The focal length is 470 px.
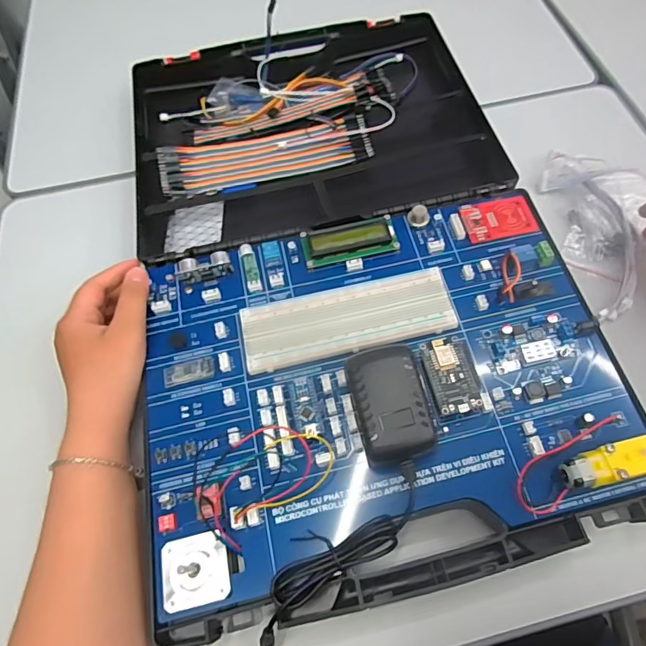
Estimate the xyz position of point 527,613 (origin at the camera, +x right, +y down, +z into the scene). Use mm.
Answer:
(141, 200, 305)

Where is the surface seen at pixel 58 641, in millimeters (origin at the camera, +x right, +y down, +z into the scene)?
(-150, 182, 277)

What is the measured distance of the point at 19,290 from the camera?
48.5 cm

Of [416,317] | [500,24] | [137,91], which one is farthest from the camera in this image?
[500,24]

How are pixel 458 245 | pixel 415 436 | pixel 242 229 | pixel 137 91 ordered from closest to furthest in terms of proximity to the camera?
pixel 415 436 < pixel 458 245 < pixel 242 229 < pixel 137 91

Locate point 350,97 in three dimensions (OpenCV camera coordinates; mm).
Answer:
(33, -243, 517)

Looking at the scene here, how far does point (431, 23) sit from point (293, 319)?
0.429m

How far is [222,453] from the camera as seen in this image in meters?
0.339

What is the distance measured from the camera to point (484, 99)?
607mm

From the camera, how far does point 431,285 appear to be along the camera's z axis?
0.377 metres

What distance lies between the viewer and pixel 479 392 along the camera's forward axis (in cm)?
32.8

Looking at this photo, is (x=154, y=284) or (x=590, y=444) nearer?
(x=590, y=444)

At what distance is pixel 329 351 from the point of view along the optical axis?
362 mm

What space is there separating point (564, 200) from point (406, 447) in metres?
0.315

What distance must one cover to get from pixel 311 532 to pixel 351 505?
0.031 m

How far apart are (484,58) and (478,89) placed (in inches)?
1.58

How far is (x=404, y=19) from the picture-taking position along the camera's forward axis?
0.568 m

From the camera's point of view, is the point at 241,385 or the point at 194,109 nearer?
the point at 241,385

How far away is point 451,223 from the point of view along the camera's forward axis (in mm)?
411

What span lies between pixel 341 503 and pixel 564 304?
0.769 feet

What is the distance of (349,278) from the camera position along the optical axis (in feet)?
1.311

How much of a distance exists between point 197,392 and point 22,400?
0.188m

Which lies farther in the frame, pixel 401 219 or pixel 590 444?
pixel 401 219
